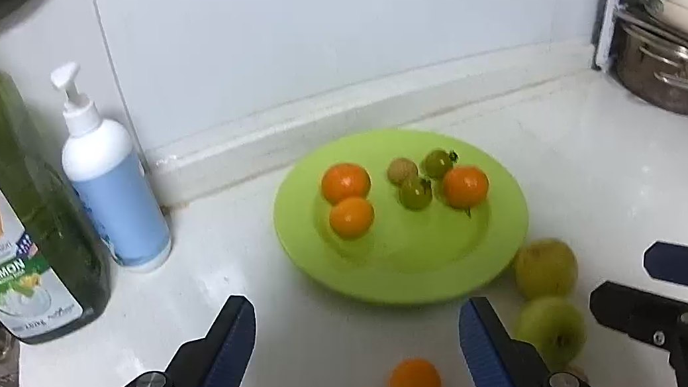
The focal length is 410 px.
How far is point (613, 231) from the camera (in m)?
0.34
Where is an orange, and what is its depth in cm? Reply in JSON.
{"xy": [414, 385], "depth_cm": 21.8}
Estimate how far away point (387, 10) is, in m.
0.40
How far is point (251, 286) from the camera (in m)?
0.31
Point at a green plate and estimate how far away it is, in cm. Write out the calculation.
Location: (436, 253)
Endpoints: (274, 207), (527, 227)
Size in the image = √((527 - 274)² + (227 - 207)²) = 254 px
True size ≈ 21.9 cm
Distance from the camera = focal length × true size / size in the image = 410 × 21.9 / 254 = 35.4 cm
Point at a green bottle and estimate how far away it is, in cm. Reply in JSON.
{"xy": [21, 250], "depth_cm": 21.0}
